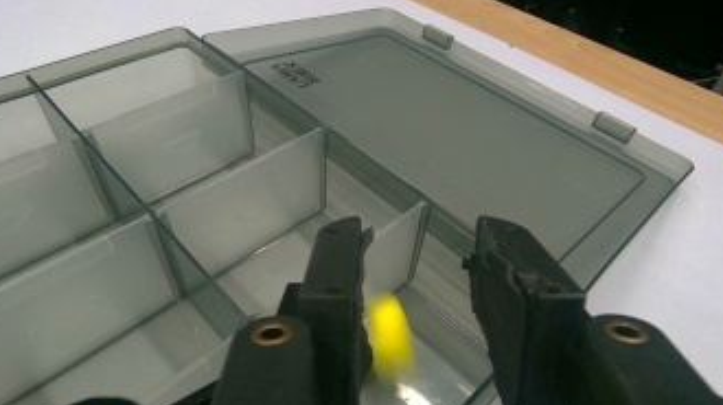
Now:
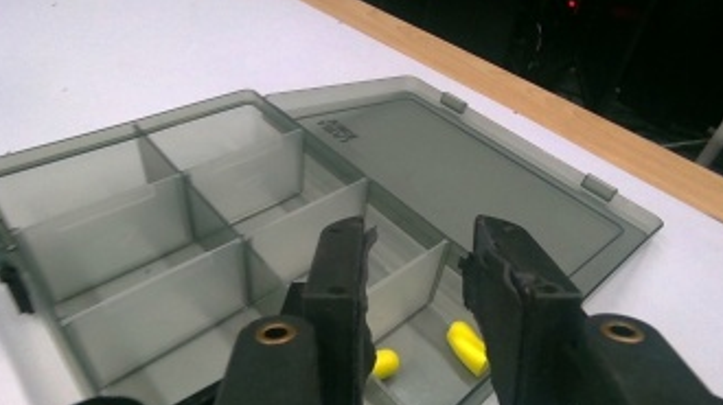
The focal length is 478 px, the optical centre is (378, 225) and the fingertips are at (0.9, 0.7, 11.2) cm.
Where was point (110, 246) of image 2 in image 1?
out of view
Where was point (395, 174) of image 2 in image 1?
[365, 124]
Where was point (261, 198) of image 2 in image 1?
[201, 161]
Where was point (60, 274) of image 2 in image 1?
out of view
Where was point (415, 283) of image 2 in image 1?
[390, 257]
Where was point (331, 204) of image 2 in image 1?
[281, 161]
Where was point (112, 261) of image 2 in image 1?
[6, 251]
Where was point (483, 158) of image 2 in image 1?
[473, 100]
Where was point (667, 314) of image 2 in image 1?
[704, 276]
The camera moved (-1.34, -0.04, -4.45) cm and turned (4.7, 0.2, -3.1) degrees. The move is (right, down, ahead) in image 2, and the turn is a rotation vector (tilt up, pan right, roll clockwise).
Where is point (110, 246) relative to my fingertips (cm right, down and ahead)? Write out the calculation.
Match in image 1: out of view, so can't triangulate
Estimated depth ≈ 19.7 cm
Right of the camera = (x - centre x) · depth / focal length = (110 - 378) · 19.7 / 478 = -11.0 cm
Down from the camera = (y - centre y) · depth / focal length = (246 - 225) · 19.7 / 478 = 0.9 cm
From the fingertips = (right, down, depth) - fingertips = (-11.0, 0.9, 19.7) - (0.9, 0.7, 11.2) = (-11.9, 0.2, 8.5) cm
Is that point where the fingertips would close? no
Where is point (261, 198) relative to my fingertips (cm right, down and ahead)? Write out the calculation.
Match in image 1: (201, 161)
Lens distortion: small
Without the rotation = (201, 161) rotated by (-4.7, -0.2, 3.1) degrees = (203, 191)
Shift in x = 203 - 261 = -58 px
Pixels from centre = 203 - 378 = -175 px
Depth = (focal length · move right - pixels from centre · move ahead) / shift = (478 · (-1.34) - (-175) · (-4.45)) / (-58) = (-640.52 - 778.75) / (-58) = -1419.27 / (-58) = 24.5 cm
Right of the camera = (x - centre x) · depth / focal length = (261 - 378) · 24.5 / 478 = -6.0 cm
Down from the camera = (y - centre y) · depth / focal length = (198 - 225) · 24.5 / 478 = -1.4 cm
From the fingertips = (right, down, depth) - fingertips = (-6.0, -1.4, 24.5) - (0.9, 0.7, 11.2) = (-6.9, -2.1, 13.3) cm
Is that point where the fingertips would close? no
